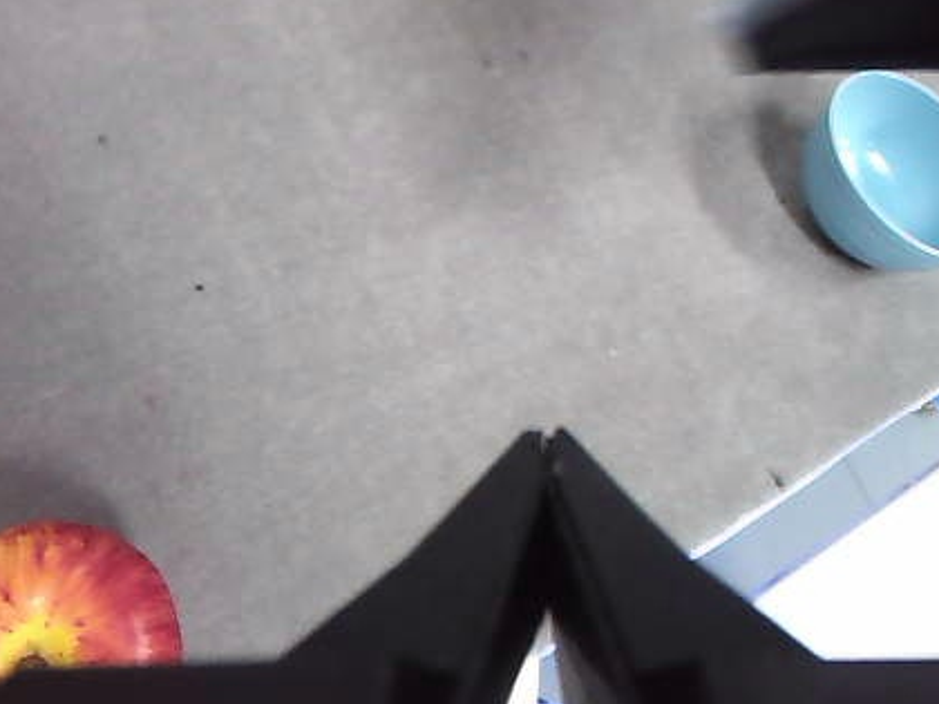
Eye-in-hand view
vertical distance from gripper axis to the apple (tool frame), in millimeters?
105 down
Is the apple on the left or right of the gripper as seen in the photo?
left
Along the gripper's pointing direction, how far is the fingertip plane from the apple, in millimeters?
107
